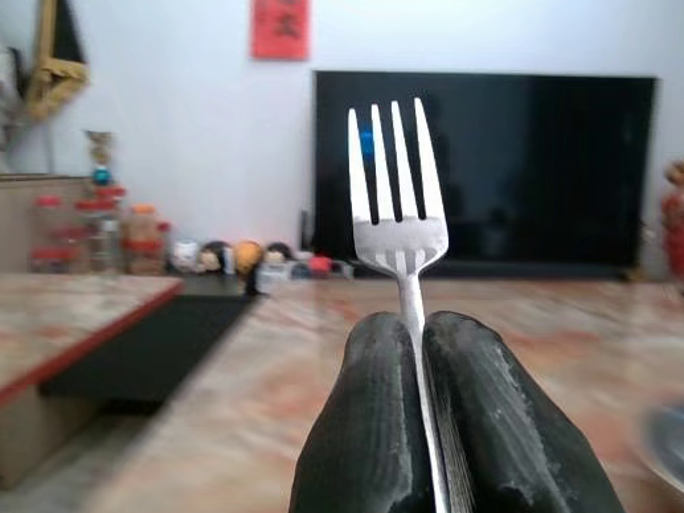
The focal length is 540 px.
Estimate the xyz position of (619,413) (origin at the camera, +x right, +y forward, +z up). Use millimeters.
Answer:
(238, 446, -134)

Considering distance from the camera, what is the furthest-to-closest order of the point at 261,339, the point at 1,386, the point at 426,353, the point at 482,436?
the point at 261,339 > the point at 1,386 > the point at 426,353 > the point at 482,436

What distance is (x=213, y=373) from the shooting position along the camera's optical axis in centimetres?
55.6

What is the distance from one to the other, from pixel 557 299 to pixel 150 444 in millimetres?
682

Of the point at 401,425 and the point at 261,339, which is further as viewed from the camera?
the point at 261,339

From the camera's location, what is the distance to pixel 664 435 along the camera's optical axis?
32.6 centimetres

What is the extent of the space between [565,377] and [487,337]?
50.2cm

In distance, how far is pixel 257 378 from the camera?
1.763 ft

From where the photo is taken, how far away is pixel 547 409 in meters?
0.067

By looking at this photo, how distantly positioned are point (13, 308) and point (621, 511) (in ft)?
3.179

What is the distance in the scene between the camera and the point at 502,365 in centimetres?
7.4

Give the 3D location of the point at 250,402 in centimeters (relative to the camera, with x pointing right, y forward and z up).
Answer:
(-8.2, 48.1, -13.1)

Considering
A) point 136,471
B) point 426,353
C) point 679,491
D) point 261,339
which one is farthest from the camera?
point 261,339

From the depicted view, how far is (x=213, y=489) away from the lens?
0.351 m

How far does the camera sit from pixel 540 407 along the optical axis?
0.067 metres

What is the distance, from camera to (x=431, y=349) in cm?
8.6

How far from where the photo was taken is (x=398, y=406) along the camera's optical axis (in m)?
0.067

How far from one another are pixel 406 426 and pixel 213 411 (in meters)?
0.433

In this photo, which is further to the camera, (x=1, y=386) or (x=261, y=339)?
(x=261, y=339)

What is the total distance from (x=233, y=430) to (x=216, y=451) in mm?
33

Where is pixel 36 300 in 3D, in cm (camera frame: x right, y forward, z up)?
(-49.8, 89.3, -7.3)

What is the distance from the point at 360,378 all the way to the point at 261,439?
37.0 cm

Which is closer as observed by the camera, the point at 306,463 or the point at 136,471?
the point at 306,463
